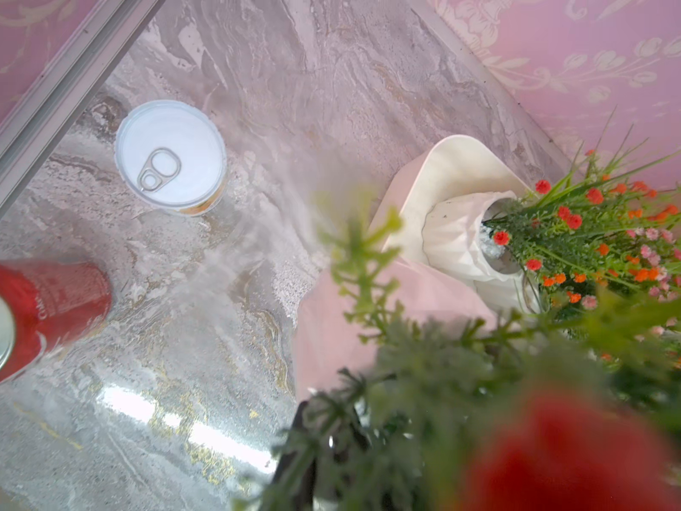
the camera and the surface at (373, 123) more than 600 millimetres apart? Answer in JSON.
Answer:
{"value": false}
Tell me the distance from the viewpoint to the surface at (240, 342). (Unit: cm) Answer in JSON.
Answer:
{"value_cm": 28.4}
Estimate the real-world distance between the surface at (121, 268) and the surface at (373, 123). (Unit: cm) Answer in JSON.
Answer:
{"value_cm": 29.1}
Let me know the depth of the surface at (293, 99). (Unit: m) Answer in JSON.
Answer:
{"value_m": 0.296}
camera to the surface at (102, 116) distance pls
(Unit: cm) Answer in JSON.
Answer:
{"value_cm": 23.8}
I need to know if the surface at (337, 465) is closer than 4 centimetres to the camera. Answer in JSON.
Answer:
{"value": false}
